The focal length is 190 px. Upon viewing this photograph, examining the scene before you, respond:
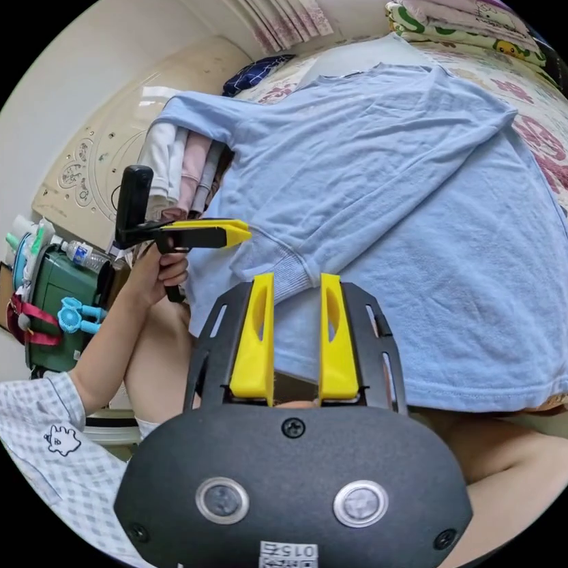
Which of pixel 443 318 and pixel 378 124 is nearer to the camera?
pixel 443 318

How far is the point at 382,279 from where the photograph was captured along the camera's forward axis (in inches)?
7.53

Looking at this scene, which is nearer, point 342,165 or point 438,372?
point 438,372

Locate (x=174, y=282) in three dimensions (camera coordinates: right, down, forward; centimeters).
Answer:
(-16.3, -0.2, 26.2)

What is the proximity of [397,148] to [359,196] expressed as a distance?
0.117m

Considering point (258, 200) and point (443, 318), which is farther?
point (258, 200)

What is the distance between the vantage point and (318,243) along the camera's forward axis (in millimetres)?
226

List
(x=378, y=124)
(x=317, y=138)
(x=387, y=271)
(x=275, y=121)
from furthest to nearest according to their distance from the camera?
(x=275, y=121)
(x=317, y=138)
(x=378, y=124)
(x=387, y=271)

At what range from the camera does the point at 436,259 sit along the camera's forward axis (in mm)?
164

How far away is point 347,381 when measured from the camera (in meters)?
0.061

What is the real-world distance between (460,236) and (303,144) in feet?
1.041

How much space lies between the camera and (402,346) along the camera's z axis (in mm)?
160

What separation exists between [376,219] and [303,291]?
12.3cm

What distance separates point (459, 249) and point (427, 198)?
0.076 metres

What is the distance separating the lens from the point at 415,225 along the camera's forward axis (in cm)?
18.4

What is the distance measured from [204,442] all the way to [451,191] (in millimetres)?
309

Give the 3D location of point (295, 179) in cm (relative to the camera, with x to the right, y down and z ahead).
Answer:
(1.8, -17.1, 28.9)

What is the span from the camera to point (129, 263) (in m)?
0.632

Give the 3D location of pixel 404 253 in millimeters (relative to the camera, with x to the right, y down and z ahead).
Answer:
(132, -33, 185)

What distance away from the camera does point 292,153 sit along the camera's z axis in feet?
1.068

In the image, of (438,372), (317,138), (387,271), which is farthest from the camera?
(317,138)

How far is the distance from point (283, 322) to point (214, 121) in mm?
588

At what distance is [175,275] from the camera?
0.255m
